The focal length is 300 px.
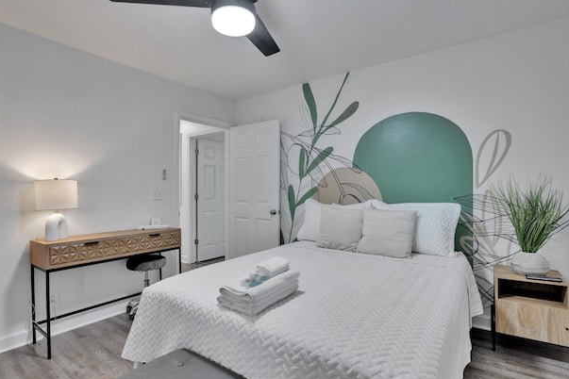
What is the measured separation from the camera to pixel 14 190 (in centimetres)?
233

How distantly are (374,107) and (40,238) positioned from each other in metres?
3.27

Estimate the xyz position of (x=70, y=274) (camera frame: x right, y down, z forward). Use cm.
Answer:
(-192, 77, 265)

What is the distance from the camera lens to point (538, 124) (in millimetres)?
2361

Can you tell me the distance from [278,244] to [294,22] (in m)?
2.36

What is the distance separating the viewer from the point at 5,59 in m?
2.29

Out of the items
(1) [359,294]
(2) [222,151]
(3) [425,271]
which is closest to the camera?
(1) [359,294]

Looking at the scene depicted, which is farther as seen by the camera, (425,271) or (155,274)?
(155,274)

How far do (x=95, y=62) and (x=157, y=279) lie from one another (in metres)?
2.29

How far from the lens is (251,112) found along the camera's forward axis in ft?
13.4

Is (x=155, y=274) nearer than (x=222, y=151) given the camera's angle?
Yes

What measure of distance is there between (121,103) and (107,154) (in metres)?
0.54

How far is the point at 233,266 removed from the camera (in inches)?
80.7

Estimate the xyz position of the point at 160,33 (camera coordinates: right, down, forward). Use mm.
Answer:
(-1000, -1264, 2420)

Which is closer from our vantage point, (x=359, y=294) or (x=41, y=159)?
(x=359, y=294)

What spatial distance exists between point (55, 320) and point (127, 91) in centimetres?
221

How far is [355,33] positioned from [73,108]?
2548mm

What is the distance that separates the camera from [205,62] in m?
2.98

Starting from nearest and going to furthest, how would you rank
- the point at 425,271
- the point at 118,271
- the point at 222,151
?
the point at 425,271
the point at 118,271
the point at 222,151

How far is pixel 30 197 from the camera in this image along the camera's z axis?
241cm

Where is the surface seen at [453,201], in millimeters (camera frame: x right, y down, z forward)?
(1521, 107, 2685)

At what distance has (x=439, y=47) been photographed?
270 cm

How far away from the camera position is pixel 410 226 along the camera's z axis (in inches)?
92.2
